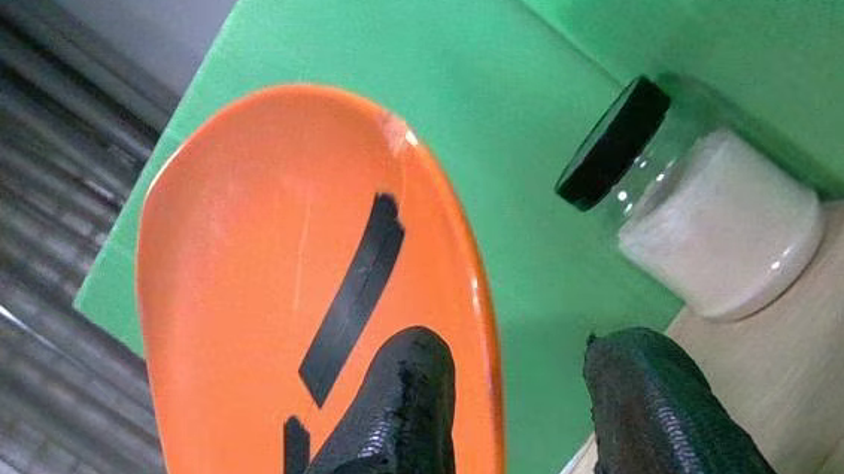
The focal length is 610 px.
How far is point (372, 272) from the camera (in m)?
0.189
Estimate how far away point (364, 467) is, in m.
0.063
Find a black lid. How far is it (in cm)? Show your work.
Location: (631, 121)
Opposite edges: (570, 201), (657, 86)
Size in the image = √((657 - 570)² + (201 - 86)²) = 144 px
Physical size ≈ 9.4 cm
Distance = focal length · physical size / size in the image = 610 · 9.4 / 144 = 39.8 cm
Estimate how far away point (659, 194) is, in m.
0.405
